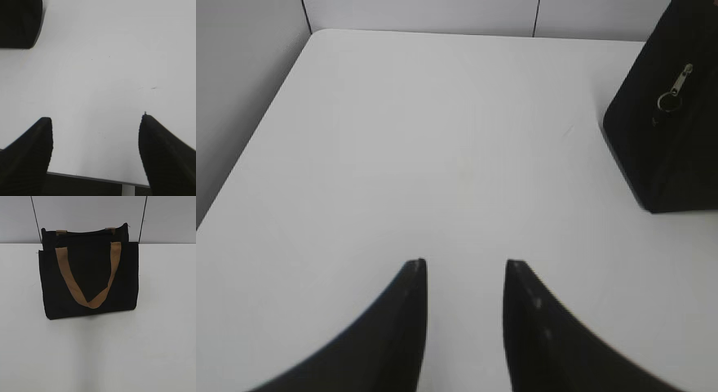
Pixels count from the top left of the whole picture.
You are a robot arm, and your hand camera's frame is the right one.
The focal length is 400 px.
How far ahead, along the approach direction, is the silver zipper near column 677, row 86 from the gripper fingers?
29.1 centimeters

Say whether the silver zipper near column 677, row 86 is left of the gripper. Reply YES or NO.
NO

